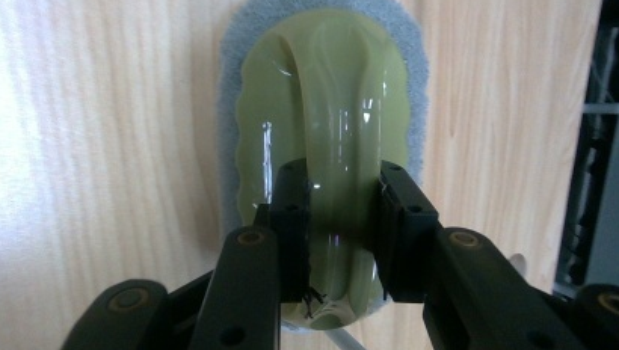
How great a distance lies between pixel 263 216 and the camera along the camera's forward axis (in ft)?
0.285

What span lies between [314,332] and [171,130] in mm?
148

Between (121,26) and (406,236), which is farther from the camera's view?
(121,26)

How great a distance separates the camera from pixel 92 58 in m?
0.121

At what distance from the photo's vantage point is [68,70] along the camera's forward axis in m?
0.118

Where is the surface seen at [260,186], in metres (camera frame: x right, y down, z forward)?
(-0.017, 0.004, 0.111)

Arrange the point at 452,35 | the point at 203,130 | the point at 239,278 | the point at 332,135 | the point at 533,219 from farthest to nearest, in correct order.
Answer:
1. the point at 533,219
2. the point at 452,35
3. the point at 203,130
4. the point at 332,135
5. the point at 239,278

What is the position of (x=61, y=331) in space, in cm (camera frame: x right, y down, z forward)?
(-10.3, 6.5, 13.3)

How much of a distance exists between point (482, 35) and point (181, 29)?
200 mm

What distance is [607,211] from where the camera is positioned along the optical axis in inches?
60.12

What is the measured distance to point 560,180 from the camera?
1.068 ft

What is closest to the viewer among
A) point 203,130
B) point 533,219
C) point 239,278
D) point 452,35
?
point 239,278

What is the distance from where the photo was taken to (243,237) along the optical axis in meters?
0.074

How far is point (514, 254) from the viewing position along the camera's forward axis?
0.310 m

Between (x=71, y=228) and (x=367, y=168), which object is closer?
(x=367, y=168)

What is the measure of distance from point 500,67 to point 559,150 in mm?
131

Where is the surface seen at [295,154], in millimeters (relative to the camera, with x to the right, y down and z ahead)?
(-4, -6, 102)

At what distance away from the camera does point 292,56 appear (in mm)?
94

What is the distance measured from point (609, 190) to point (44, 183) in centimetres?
203.6

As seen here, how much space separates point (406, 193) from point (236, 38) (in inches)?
3.56

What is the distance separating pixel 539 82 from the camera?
27.3cm

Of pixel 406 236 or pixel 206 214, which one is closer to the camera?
pixel 406 236

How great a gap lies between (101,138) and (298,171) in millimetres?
86
